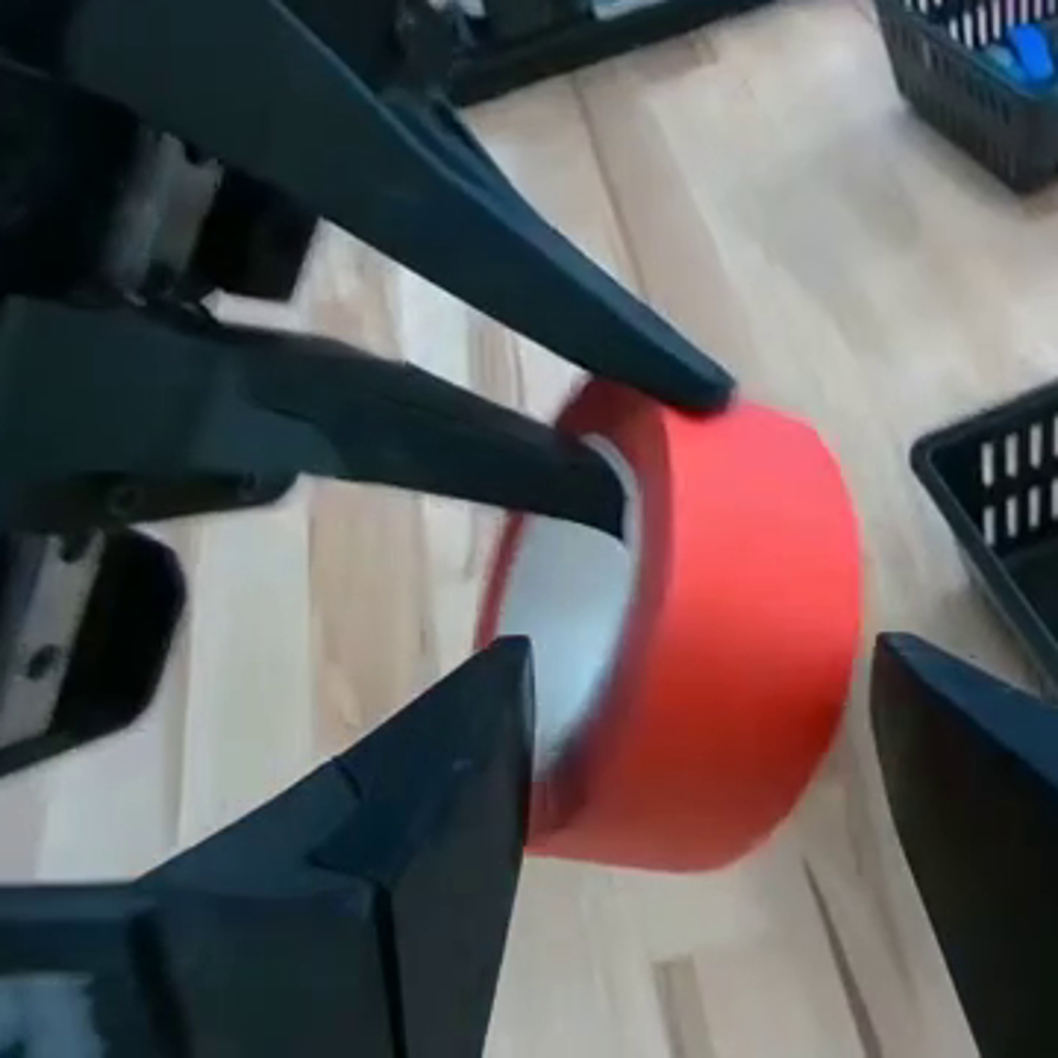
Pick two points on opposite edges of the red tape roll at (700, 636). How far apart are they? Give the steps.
Real size ≈ 5.1 cm
Edge pixels: (637, 868), (699, 419)
Size in pixels = √((699 − 637)² + (868 − 419)²) = 453 px
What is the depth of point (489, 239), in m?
0.106
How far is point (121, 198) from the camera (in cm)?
12.0
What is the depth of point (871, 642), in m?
0.271
